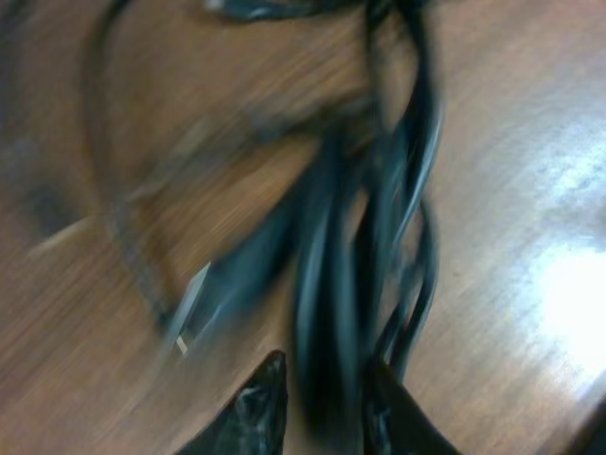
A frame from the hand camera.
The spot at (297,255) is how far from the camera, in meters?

About 0.290 meters

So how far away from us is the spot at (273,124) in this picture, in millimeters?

About 294 millimeters

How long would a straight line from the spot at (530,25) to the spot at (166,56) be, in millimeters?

About 281 millimeters

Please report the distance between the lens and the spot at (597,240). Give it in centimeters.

About 30.7 centimeters

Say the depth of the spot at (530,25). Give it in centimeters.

About 31.3 centimeters

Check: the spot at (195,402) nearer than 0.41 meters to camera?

Yes

